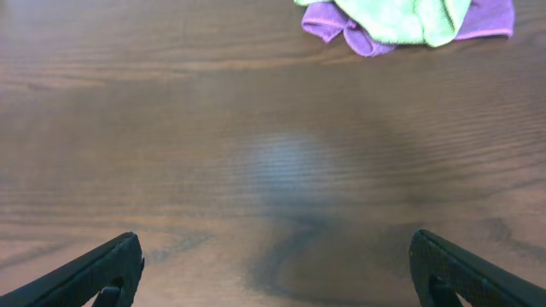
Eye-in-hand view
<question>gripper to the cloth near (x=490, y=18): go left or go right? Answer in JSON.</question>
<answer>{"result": "right"}</answer>
